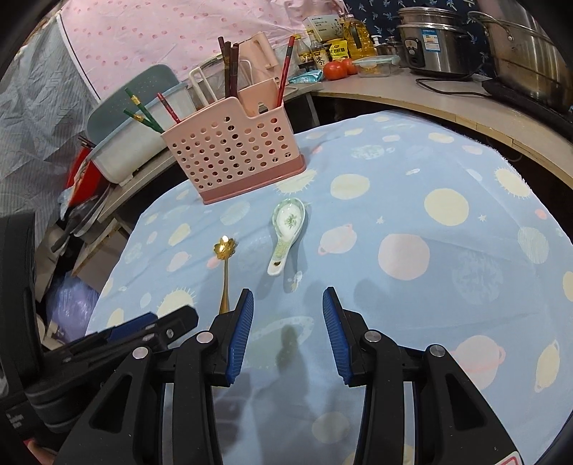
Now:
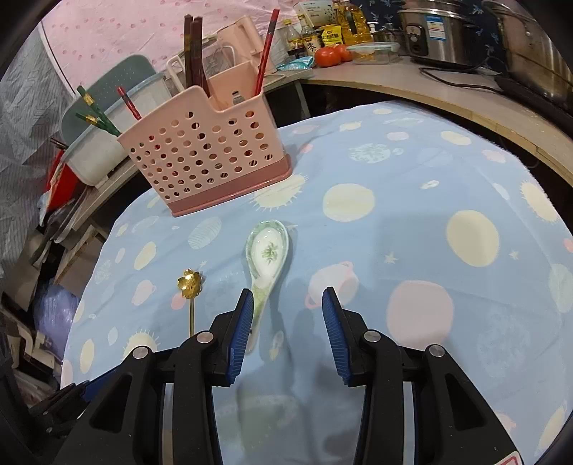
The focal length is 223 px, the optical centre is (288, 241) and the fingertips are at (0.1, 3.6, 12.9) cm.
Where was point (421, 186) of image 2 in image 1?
[406, 173]
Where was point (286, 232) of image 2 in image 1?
[303, 206]
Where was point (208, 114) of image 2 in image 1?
[242, 119]
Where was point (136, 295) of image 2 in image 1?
[172, 264]
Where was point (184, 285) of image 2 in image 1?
[219, 248]
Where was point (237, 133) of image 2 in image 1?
[264, 135]
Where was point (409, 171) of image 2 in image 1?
[398, 163]
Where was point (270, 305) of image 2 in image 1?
[291, 253]
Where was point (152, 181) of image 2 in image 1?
[189, 172]
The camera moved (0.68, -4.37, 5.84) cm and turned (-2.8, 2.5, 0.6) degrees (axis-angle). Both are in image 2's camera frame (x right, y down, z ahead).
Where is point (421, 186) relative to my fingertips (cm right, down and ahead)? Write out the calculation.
Match in image 1: (406, 173)
Lens distortion: significant, but it mostly cancels in the depth
Without the rotation = (406, 173) rotated by (2.8, -2.5, -0.6) degrees = (395, 161)
Disparity in x = 395 - 421 = -26 px
Pixels from centre = 395 - 288 = 107 px
Depth = (focal length × move right - pixels from centre × move ahead) / disparity = (223 × 0.68 - 107 × 5.84) / (-26) = (151.64 - 624.88) / (-26) = -473.24 / (-26) = 18.2 cm
Right of the camera ≈ 12.8 cm
Down from the camera ≈ -5.3 cm
From the fingertips = (right, down, depth) - fingertips = (12.8, -5.3, 18.2) - (0.1, 3.6, 12.9) = (12.7, -8.9, 5.3) cm
Would closing now pinch that exact spot? no
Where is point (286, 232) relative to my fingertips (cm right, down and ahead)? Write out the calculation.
Match in image 1: (303, 206)
Lens distortion: small
Without the rotation = (303, 206) rotated by (2.8, -2.5, -0.6) degrees = (293, 195)
Disparity in y = 195 - 232 = -37 px
Pixels from centre = 195 - 241 = -46 px
Depth = (focal length × move down - pixels from centre × move ahead) / disparity = (223 × (-4.37) - (-46) × 5.84) / (-37) = (-974.51 - (-268.64)) / (-37) = -705.87 / (-37) = 19.1 cm
Right of the camera = (x - centre x) × depth / focal length = (286 - 288) × 19.1 / 223 = -0.2 cm
Down from the camera = (y - centre y) × depth / focal length = (232 - 241) × 19.1 / 223 = -0.8 cm
From the fingertips = (right, down, depth) - fingertips = (-0.2, -0.8, 19.1) - (0.1, 3.6, 12.9) = (-0.3, -4.4, 6.2) cm
Would closing now pinch that exact spot? no
